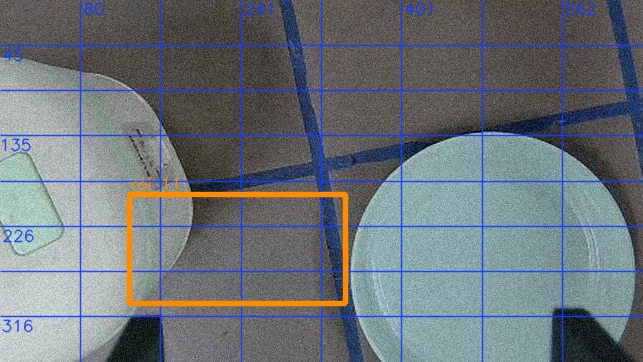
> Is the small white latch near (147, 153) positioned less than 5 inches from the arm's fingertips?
no
